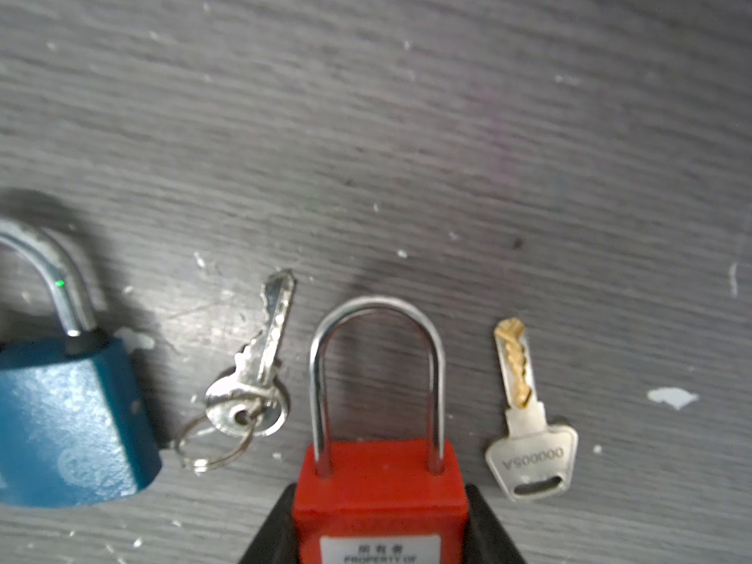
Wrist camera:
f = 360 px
1. Relative to the gold-bladed key at pixel (525, 432), which way is the blue padlock at pixel (48, 416) in the photo: right or left?
[A] right [B] left
[B] left
2. Hey, if I want the gripper to keep clear of the blue padlock at pixel (48, 416), should it head down or up in the picture?
[A] up [B] down
[B] down
3. In image coordinates, is the red padlock at pixel (376, 473) located right or left of the gold-bladed key at pixel (525, 432)?
[A] right [B] left
[B] left
